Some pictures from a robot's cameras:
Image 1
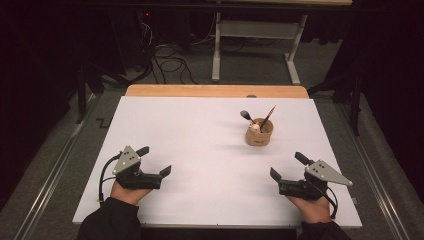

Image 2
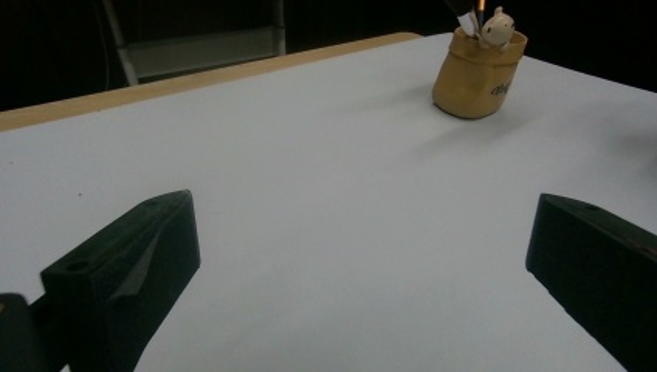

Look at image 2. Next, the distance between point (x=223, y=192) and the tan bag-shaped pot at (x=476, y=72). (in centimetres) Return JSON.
{"value_cm": 26.6}
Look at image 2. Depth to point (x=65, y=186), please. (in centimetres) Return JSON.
{"value_cm": 24.9}
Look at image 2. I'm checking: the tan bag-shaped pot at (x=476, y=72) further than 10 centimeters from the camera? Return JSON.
{"value": true}
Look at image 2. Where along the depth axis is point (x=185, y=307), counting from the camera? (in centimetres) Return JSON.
{"value_cm": 18.0}
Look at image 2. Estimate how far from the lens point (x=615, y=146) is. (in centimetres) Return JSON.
{"value_cm": 33.7}
